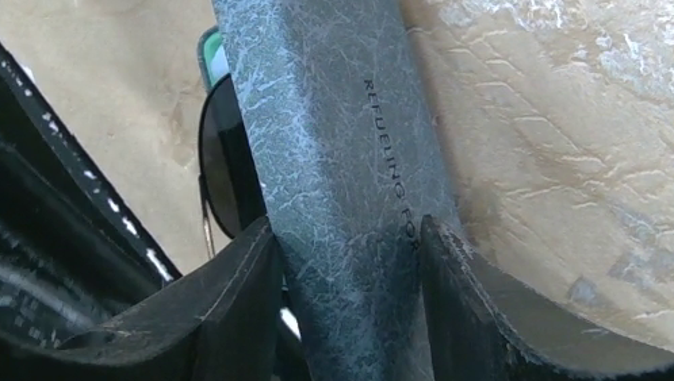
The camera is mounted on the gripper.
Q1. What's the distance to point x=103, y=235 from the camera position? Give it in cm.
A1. 16.1 centimeters

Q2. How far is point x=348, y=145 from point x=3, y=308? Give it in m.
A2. 0.092 meters

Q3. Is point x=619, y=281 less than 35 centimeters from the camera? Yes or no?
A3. Yes

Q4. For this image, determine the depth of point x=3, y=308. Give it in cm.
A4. 14.4 centimeters

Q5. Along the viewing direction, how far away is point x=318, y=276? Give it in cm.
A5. 12.4 centimeters

